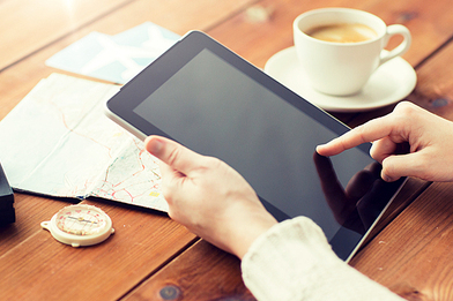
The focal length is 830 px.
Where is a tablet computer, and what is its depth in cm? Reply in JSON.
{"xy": [257, 137], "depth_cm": 65.9}
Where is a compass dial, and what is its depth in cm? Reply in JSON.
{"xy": [80, 225], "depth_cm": 63.3}
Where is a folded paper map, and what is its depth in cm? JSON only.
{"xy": [74, 145], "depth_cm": 71.6}
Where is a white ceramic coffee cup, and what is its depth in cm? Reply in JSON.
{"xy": [343, 55], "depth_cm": 74.7}
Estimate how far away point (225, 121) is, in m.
0.660
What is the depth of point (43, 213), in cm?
65.1
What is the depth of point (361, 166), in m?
0.677
